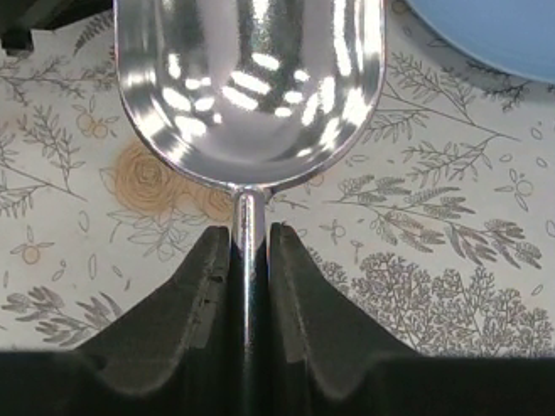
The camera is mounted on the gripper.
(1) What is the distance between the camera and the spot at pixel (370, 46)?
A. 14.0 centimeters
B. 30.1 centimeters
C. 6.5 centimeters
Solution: A.
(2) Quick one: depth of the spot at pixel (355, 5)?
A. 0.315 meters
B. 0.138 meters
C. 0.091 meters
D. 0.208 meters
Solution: B.
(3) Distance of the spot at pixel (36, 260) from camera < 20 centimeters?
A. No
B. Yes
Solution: A.
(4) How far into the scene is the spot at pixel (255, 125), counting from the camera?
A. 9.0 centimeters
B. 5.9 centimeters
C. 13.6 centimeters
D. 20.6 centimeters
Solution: C.
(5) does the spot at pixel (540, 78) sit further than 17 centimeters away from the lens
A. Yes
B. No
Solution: A.
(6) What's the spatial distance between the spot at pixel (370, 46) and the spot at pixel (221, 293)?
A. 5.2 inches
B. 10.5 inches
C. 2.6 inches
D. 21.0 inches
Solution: C.
